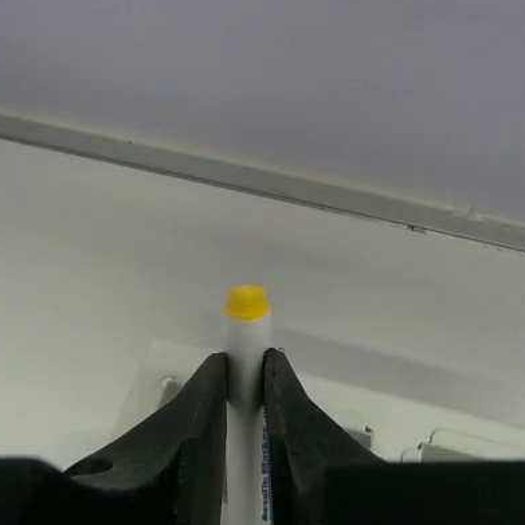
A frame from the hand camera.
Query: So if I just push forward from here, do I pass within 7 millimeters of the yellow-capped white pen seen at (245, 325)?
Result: no
